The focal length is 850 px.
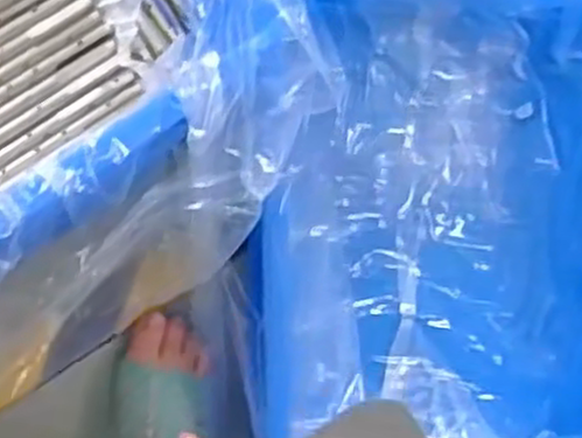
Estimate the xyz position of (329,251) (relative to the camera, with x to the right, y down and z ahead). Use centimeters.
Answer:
(2.8, 2.5, 64.9)

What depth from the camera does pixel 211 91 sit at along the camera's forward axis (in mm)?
482

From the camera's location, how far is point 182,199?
481 millimetres

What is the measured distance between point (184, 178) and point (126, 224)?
43 mm

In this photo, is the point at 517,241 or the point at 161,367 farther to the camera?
the point at 517,241

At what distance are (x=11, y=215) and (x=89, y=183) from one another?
47mm

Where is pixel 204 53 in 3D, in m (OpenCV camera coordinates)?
(-0.049, -0.092, 0.484)

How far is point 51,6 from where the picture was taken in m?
0.512

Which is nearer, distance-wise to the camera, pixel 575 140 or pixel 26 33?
pixel 26 33

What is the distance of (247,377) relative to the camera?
61.2cm

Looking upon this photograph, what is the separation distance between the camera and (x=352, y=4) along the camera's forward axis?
0.749 metres

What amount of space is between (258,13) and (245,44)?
0.025m

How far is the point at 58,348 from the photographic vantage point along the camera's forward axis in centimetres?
66.0

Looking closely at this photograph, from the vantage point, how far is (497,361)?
2.359 feet

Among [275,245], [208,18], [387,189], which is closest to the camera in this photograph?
[208,18]

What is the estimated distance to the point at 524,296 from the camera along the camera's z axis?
2.491 ft

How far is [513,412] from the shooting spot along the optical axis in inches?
28.74

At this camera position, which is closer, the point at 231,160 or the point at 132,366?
the point at 231,160

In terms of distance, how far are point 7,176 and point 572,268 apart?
47.5 cm

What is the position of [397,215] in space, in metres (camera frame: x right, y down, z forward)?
(0.086, -0.002, 0.725)

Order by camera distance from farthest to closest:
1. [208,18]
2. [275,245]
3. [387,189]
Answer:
[387,189] > [275,245] > [208,18]

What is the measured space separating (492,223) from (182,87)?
13.78 inches

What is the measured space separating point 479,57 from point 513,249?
167mm
